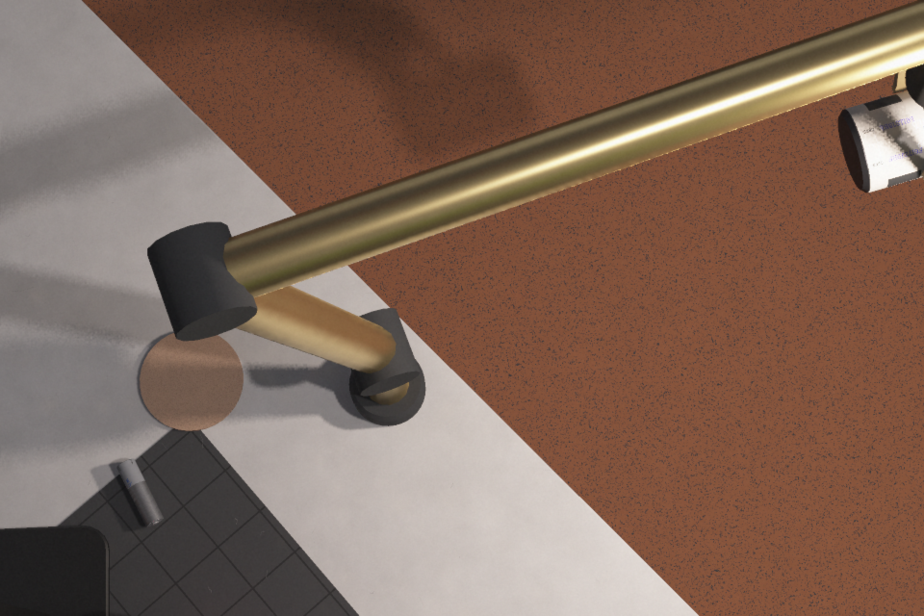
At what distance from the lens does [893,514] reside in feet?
8.312

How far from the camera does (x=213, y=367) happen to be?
1.687 meters

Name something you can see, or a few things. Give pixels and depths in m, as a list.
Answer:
- battery (140,492): 1.646 m

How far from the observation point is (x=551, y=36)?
2708 mm

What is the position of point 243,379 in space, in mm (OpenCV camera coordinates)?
(-213, 70, 1685)

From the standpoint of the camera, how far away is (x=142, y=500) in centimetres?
164.4

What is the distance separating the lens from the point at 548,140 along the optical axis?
1136 millimetres

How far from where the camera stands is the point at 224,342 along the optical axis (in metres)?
1.693

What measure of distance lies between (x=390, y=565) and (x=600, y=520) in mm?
205

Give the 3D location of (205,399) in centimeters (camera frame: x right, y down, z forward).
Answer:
(-24.9, 8.9, 168.0)

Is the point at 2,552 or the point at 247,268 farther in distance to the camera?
the point at 2,552

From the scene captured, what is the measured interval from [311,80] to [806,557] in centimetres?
104.2

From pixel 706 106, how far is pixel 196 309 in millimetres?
360

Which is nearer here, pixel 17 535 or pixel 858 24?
pixel 858 24

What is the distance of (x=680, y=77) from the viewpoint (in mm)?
2691

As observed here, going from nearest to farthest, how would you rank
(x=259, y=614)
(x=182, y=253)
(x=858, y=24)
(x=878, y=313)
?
(x=182, y=253), (x=858, y=24), (x=259, y=614), (x=878, y=313)

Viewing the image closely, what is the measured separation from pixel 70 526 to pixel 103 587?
0.222 ft

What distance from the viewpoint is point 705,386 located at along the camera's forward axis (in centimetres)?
257.9
